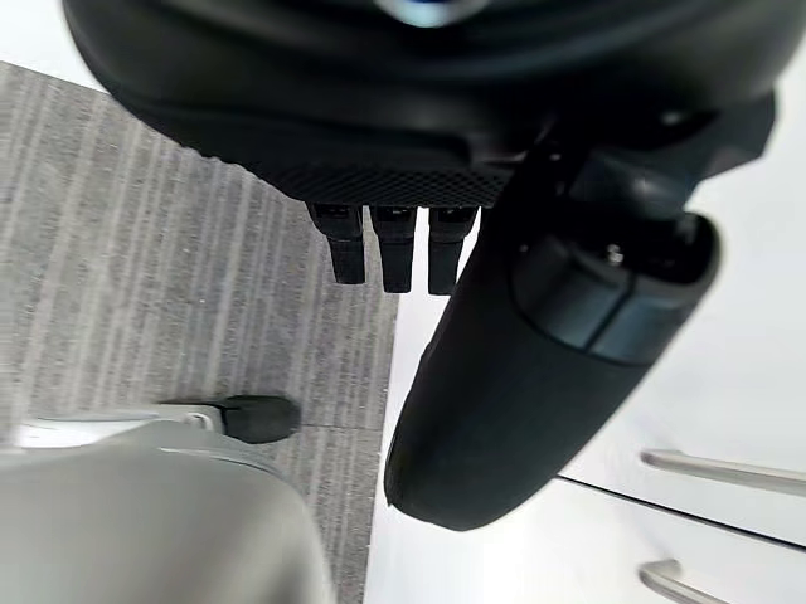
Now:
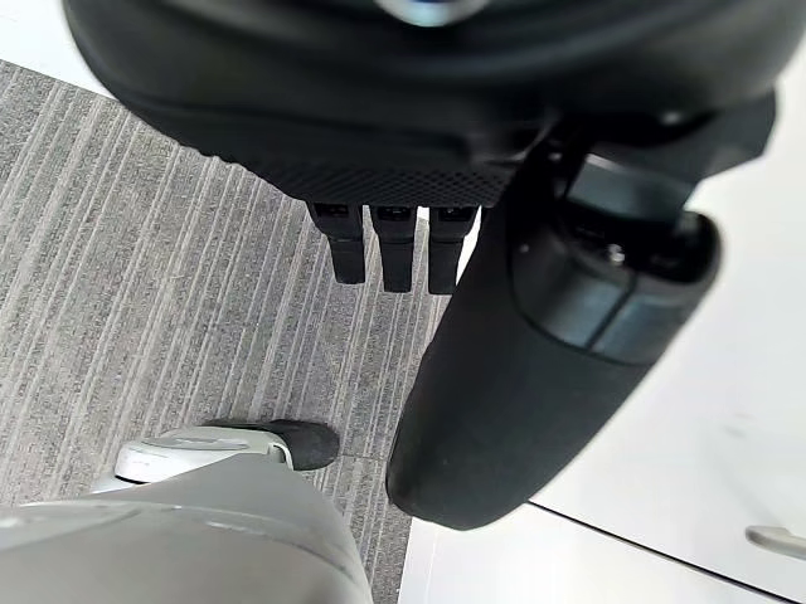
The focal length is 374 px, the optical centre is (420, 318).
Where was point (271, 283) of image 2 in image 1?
[213, 258]
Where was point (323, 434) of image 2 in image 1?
[281, 407]
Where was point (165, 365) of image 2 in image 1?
[108, 348]
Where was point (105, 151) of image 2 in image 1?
[18, 126]
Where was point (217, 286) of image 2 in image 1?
[154, 263]
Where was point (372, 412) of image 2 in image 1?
[331, 382]
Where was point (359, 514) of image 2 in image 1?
[326, 479]
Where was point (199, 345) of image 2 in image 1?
[141, 325]
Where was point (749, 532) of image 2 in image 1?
[644, 455]
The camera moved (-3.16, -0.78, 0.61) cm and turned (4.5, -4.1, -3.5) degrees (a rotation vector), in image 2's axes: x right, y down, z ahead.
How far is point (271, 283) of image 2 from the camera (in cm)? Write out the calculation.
In image 1: (213, 258)
Lens distortion: small
With the camera's turn undone = (213, 258) rotated by (-4.5, 4.1, 3.5) degrees = (252, 278)
Shift in x = 252 - 271 = -19 px
Pixels from centre = 252 - 420 = -168 px
Depth = (focal length × move right - pixels from centre × move ahead) / shift = (374 × (-3.16) - (-168) × 0.61) / (-19) = (-1181.84 - (-102.48)) / (-19) = -1079.36 / (-19) = 56.8 cm
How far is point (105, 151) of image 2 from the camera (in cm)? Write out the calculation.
In image 1: (18, 126)
Lens distortion: too large to triangulate
Estimated depth ≈ 53.4 cm
